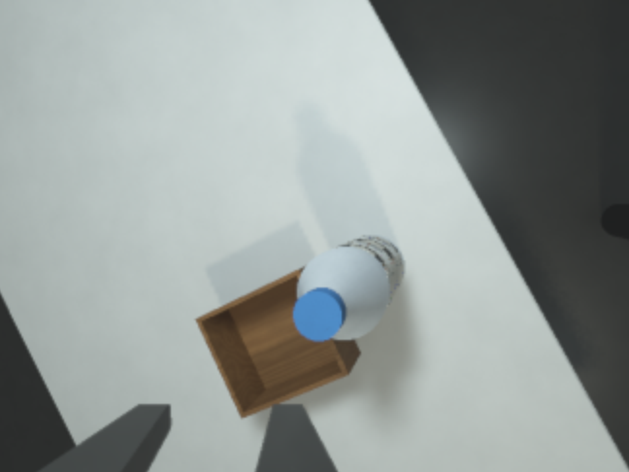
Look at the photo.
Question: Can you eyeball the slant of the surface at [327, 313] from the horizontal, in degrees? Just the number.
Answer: 1

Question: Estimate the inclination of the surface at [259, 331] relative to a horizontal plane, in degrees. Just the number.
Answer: 0

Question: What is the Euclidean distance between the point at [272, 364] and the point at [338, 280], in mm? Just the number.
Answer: 245

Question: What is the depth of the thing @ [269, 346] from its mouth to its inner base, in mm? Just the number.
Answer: 59

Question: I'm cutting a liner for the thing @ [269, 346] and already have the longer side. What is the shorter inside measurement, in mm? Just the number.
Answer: 98

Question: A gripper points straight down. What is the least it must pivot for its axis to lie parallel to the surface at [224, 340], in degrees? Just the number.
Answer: 0

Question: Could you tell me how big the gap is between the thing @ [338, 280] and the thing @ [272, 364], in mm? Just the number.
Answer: 17

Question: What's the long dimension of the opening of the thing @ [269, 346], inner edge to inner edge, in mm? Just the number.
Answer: 110

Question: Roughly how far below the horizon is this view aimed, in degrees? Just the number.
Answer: 74

